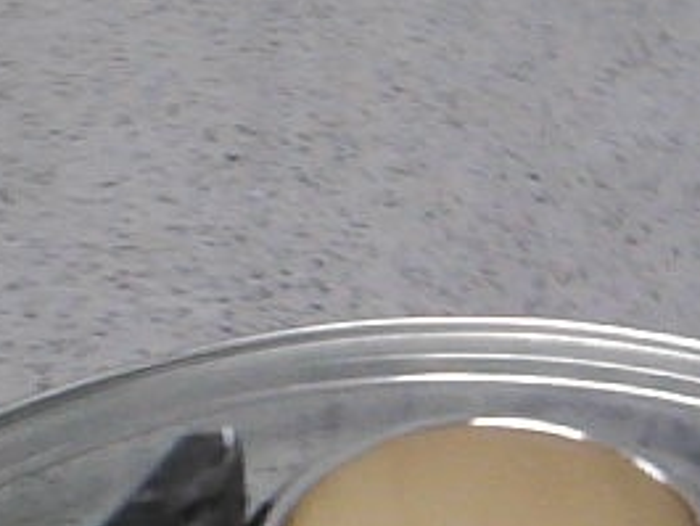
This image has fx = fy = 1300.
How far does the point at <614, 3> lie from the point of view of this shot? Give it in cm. roughly 40.0cm
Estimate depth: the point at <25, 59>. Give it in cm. roughly 36.5cm
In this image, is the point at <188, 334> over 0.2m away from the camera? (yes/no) yes
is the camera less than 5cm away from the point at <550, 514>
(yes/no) no
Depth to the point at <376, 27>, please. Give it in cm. roughly 38.2cm
